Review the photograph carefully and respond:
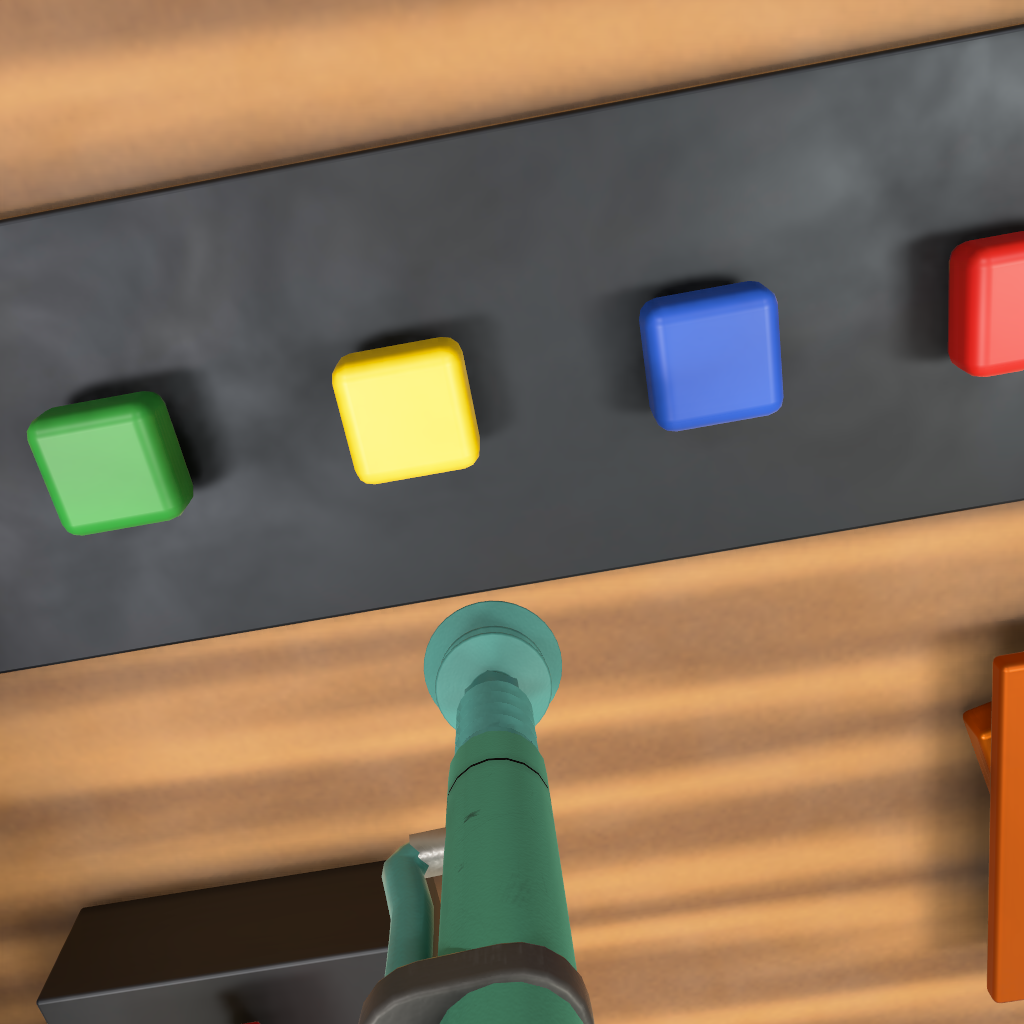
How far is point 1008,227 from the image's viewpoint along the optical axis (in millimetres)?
311

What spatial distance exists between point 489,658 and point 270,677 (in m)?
0.201

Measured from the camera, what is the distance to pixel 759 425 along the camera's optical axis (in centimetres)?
33.6

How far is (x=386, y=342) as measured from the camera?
32.0 centimetres

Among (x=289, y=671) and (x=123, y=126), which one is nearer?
(x=123, y=126)

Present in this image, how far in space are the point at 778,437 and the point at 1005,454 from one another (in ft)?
0.272

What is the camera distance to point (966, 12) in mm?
295

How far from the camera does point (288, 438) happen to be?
1.092ft

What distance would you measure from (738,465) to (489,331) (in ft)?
0.331

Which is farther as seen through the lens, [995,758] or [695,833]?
[695,833]

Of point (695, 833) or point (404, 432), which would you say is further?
point (695, 833)

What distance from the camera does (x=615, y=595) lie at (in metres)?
0.376

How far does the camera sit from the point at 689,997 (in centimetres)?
46.9

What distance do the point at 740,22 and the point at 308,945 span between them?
0.373 m

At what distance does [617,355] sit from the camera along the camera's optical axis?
1.064 ft

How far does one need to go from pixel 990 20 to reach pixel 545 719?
292 millimetres

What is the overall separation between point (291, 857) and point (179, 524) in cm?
17.1

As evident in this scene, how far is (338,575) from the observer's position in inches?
13.99

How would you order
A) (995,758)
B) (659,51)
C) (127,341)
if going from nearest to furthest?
(659,51), (127,341), (995,758)

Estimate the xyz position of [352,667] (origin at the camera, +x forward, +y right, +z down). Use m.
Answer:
(0.386, -0.064, 0.063)

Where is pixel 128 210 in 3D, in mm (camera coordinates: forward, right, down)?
(301, -120, -94)

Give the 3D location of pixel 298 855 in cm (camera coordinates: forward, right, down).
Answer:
(42.5, -9.5, 15.2)

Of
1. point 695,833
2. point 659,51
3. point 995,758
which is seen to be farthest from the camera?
point 695,833
